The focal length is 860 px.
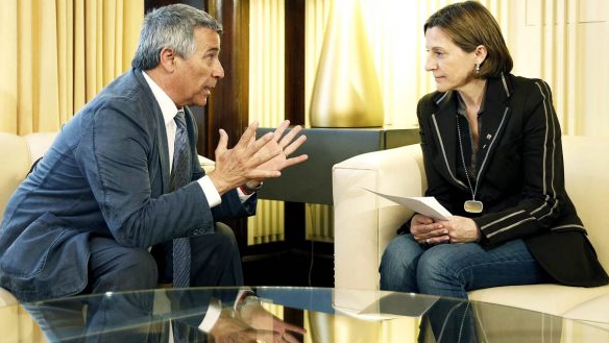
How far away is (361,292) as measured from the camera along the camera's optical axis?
1779 mm

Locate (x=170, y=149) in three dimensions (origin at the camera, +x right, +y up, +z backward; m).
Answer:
(-0.38, 0.06, -2.45)

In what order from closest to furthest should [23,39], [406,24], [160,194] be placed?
[160,194] → [23,39] → [406,24]

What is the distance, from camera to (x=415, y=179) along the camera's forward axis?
2.70 meters

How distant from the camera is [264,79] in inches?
164

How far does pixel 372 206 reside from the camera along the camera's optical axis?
2.51 m

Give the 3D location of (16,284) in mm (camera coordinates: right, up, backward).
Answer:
(-745, -291, -2212)

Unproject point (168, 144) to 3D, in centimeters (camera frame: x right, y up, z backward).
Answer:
(-39, 8, -242)

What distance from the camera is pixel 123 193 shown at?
2153 mm

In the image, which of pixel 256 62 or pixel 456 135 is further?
pixel 256 62

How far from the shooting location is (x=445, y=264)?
230cm

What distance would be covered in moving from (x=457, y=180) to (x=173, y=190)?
835mm

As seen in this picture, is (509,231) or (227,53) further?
(227,53)

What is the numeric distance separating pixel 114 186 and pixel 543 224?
1172 millimetres

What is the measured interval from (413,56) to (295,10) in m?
0.72

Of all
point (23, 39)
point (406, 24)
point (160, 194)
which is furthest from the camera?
point (406, 24)

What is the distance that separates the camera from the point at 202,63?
245 cm

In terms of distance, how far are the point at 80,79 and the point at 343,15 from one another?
1.09m

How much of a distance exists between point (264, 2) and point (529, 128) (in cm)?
202

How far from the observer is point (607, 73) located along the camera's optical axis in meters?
3.24

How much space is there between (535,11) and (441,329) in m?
2.16

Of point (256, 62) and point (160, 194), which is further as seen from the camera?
point (256, 62)

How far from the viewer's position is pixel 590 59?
328 centimetres
